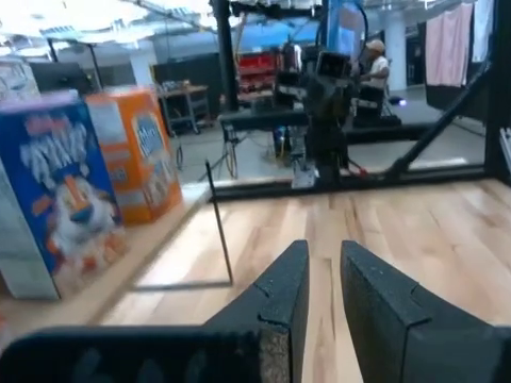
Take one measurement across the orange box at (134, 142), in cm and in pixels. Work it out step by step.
Actual size ≈ 12.3 cm
Endpoints: (118, 88), (156, 217)
Apparent size = sqrt((156 - 118)^2 + (217 - 88)^2) = 134 px
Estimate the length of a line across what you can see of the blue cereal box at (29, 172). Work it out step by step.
Actual size ≈ 12.1 cm
Endpoints: (7, 103), (69, 293)
Apparent size = sqrt((69 - 7)^2 + (293 - 103)^2) = 200 px
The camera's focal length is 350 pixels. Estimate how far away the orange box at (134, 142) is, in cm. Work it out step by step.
Distance = focal length * actual size / apparent size = 350 * 12.3 / 134 = 32.1 cm
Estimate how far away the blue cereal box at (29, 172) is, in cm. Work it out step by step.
Distance = focal length * actual size / apparent size = 350 * 12.1 / 200 = 21.2 cm
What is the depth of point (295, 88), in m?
0.586
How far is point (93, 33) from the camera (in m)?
4.589
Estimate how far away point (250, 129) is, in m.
1.234
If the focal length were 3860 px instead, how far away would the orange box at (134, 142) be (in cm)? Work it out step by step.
Distance = focal length * actual size / apparent size = 3860 * 12.3 / 134 = 354.3 cm
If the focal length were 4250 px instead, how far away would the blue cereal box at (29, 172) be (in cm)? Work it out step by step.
Distance = focal length * actual size / apparent size = 4250 * 12.1 / 200 = 257.1 cm
